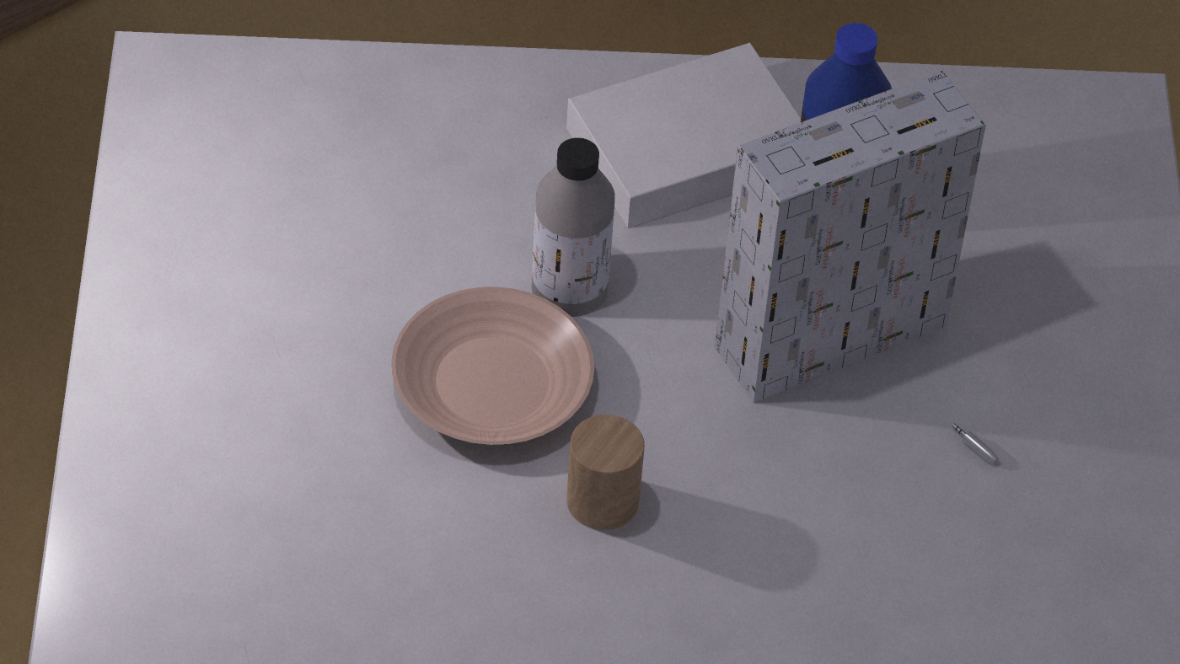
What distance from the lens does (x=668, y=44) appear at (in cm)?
375.9

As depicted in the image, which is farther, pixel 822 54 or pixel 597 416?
pixel 822 54

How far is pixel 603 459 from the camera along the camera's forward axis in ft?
7.95

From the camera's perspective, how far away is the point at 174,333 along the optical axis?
256.5 cm

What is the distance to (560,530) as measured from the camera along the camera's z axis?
246.7 centimetres

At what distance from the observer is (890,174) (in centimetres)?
241.9

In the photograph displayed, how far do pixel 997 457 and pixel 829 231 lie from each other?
221mm

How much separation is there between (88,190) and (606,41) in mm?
583

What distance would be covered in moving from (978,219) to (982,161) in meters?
0.06

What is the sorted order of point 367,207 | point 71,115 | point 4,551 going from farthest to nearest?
point 71,115 → point 4,551 → point 367,207

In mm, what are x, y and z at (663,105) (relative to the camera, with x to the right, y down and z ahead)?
(57, -174, 2685)

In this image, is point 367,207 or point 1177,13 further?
point 1177,13

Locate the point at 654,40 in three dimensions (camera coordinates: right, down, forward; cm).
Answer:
(6.9, -31.4, 376.2)

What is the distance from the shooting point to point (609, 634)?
2.41 meters

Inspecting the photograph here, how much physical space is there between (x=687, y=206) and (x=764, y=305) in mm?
218

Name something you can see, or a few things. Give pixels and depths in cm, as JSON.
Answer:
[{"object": "box", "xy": [846, 234], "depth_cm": 244.7}, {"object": "plug", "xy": [977, 445], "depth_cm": 252.2}]

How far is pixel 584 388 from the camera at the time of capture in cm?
252.1

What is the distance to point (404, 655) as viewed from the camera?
2.39 meters
